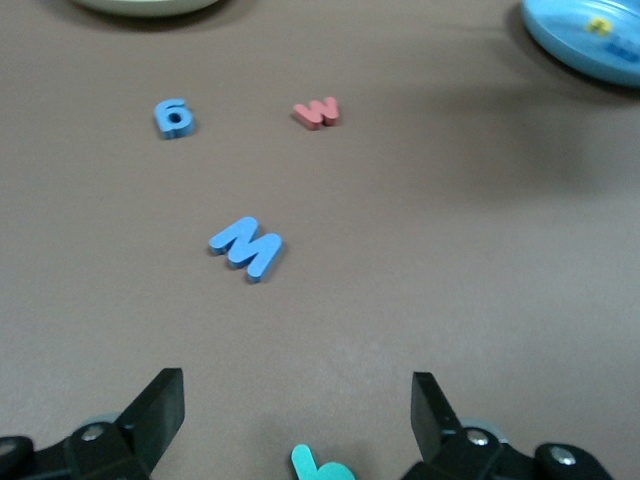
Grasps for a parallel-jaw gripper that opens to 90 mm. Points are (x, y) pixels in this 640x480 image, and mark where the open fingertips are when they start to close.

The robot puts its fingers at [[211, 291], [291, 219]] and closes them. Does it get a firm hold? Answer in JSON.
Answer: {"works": true}

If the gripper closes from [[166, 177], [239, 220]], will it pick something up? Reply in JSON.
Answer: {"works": false, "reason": "misses"}

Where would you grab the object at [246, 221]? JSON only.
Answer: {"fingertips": [[211, 223], [288, 276]]}

